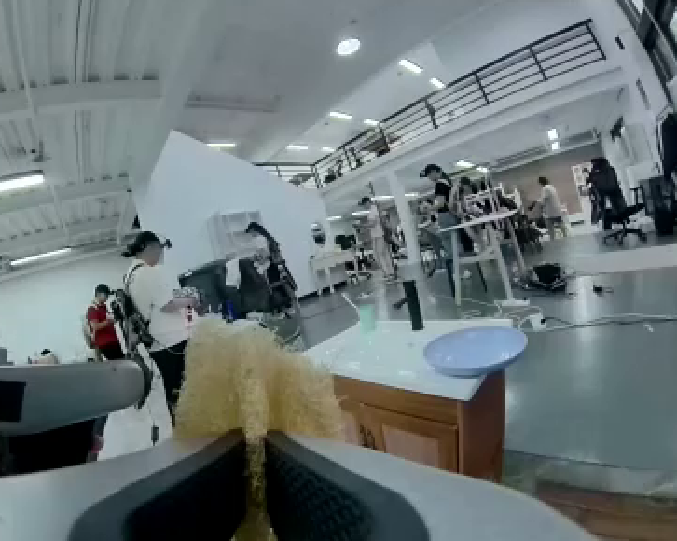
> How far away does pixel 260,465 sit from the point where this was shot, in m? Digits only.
0.09
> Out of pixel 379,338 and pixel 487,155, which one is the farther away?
pixel 487,155
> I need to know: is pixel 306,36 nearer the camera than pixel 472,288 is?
No
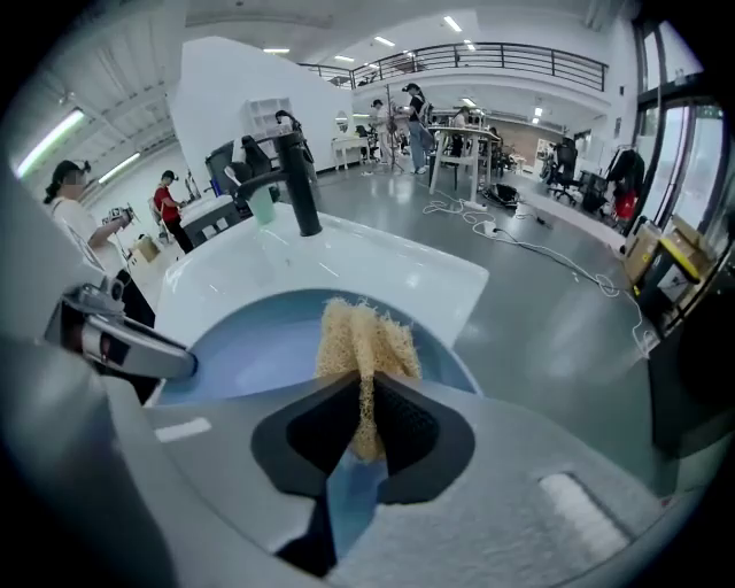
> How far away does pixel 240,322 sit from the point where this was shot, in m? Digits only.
0.14
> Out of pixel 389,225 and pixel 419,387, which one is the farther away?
pixel 389,225
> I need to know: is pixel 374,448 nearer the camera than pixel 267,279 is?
Yes
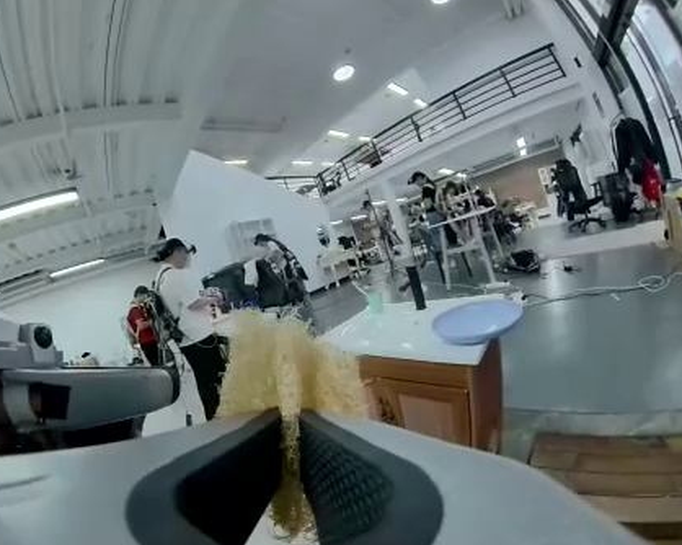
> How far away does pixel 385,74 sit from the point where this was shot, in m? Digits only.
4.53
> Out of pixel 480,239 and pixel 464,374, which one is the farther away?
pixel 480,239
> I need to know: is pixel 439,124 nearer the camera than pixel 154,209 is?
No
